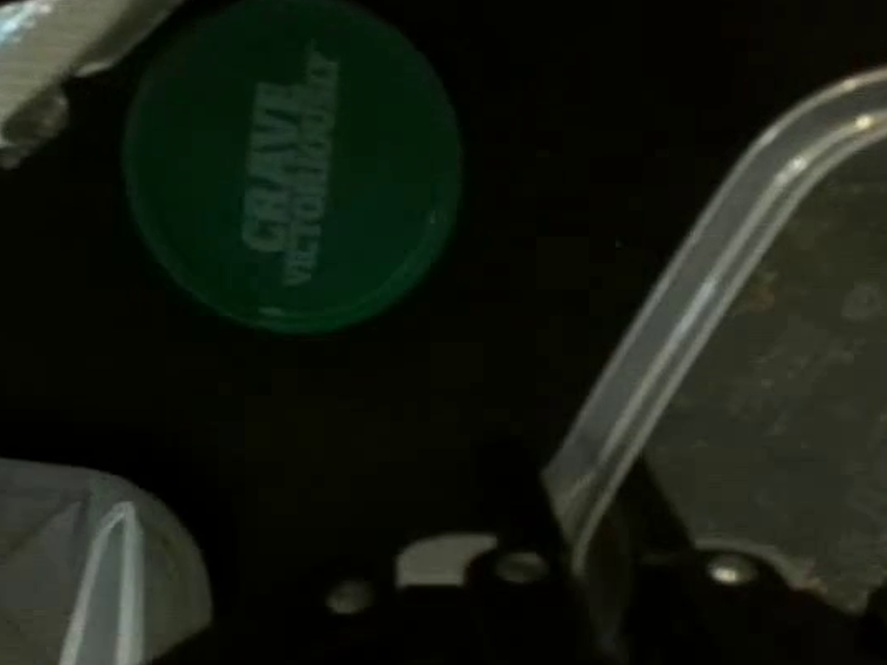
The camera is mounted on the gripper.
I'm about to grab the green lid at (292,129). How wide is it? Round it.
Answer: 3 inches.
